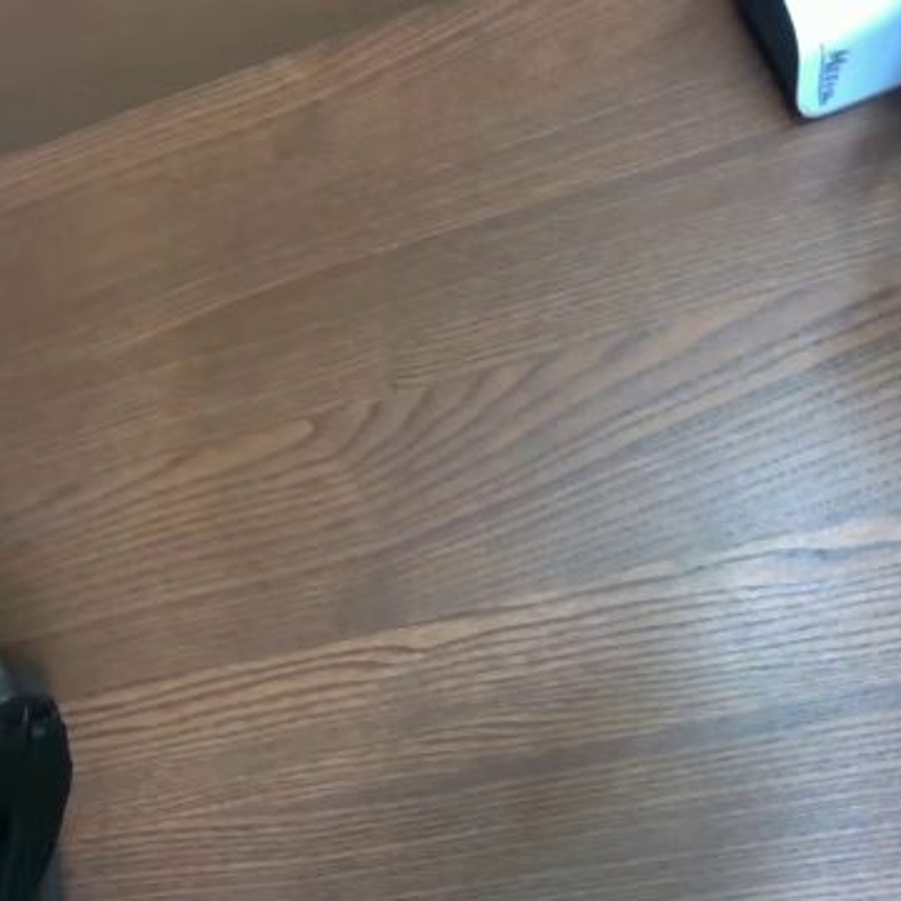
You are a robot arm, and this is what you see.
[request] Say how far the tool tip is from the white barcode scanner.
A) 41 centimeters
B) 68 centimeters
[reply] A
